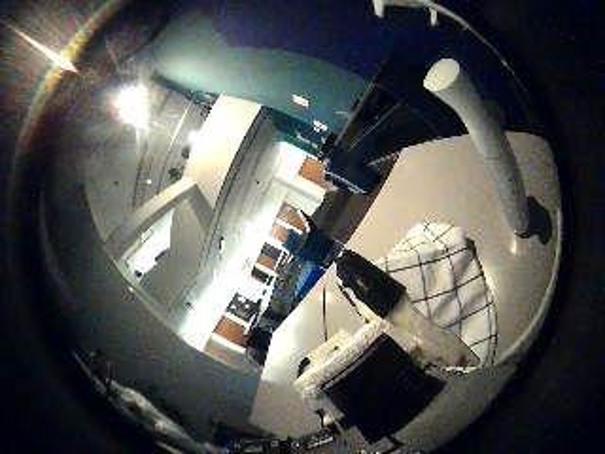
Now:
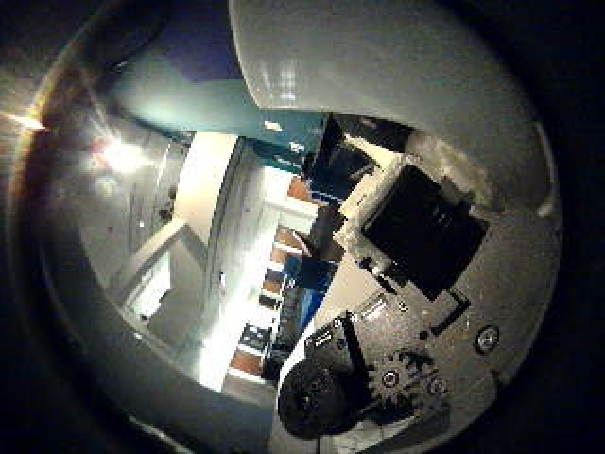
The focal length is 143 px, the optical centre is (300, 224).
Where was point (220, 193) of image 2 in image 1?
[234, 160]
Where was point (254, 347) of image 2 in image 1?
[239, 316]
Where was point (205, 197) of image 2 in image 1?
[218, 161]
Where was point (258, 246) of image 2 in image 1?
[260, 220]
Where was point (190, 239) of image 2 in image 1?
[197, 200]
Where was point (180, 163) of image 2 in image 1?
[198, 125]
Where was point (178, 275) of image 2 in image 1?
[179, 235]
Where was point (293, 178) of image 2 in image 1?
[307, 159]
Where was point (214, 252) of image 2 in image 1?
[218, 217]
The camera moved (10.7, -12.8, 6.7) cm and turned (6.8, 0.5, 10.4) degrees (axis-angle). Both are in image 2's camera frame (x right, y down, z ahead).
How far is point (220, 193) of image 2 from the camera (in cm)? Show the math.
Match in image 1: (234, 160)
Lens distortion: too large to triangulate
Estimated depth: about 319.2 cm
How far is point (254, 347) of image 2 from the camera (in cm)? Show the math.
Match in image 1: (239, 316)
Lens distortion: too large to triangulate
Estimated depth: about 468.2 cm
